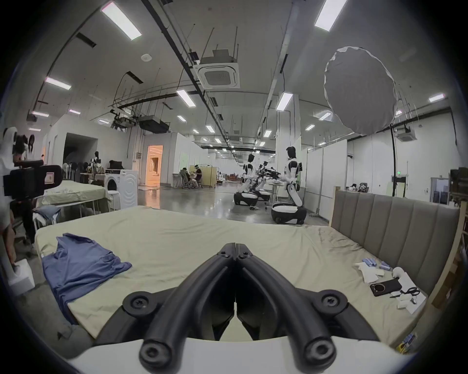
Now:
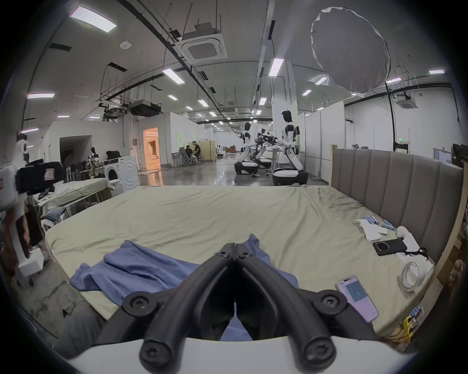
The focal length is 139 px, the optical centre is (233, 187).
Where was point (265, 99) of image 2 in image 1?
[269, 132]
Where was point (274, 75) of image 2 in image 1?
[281, 109]
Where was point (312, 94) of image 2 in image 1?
[315, 129]
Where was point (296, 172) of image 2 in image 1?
[295, 208]
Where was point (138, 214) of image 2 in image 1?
[138, 240]
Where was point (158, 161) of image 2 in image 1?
[157, 179]
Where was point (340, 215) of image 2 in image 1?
[340, 259]
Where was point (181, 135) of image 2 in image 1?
[184, 157]
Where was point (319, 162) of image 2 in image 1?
[318, 198]
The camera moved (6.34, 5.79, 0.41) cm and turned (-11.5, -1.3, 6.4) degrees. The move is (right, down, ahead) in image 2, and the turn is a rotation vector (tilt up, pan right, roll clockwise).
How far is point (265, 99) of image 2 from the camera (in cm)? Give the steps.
Match in image 1: (269, 132)
Lens distortion: too large to triangulate
Depth by eye ≈ 642.2 cm
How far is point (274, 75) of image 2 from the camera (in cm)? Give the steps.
Match in image 1: (281, 109)
Lens distortion: too large to triangulate
Depth by eye ≈ 365.1 cm
